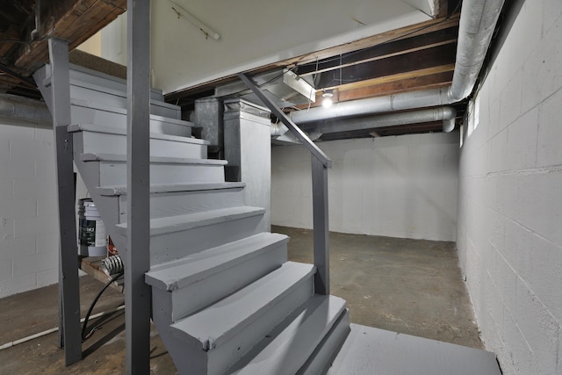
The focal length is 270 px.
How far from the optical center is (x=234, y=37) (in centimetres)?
224

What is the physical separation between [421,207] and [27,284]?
5646mm

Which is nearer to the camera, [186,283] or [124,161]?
[186,283]

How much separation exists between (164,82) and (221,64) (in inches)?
31.2

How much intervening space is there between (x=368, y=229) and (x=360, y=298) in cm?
293

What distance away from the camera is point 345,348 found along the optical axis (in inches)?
62.6

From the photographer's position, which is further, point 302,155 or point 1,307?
point 302,155

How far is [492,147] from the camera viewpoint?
1.74m

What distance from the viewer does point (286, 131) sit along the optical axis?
13.9 ft

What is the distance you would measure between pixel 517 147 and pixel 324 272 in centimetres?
126

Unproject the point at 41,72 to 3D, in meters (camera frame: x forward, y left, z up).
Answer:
(1.96, 1.71, 0.82)

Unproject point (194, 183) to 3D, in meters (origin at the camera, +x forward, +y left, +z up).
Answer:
(1.86, 0.59, 0.02)

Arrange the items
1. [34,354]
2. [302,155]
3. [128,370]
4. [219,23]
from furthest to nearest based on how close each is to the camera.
[302,155]
[219,23]
[34,354]
[128,370]

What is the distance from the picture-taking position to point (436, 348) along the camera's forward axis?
5.20 ft

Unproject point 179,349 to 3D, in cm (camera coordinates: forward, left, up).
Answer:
(113, 42, -67)

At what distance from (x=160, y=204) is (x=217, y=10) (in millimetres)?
1807

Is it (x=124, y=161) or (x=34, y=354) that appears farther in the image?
(x=34, y=354)

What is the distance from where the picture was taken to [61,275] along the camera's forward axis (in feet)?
5.72

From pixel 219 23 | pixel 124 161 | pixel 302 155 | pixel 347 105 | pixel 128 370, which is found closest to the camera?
pixel 128 370

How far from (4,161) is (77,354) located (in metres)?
2.22

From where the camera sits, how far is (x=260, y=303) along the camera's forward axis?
1355mm

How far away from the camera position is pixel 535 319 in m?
0.97

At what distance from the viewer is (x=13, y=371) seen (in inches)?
67.6
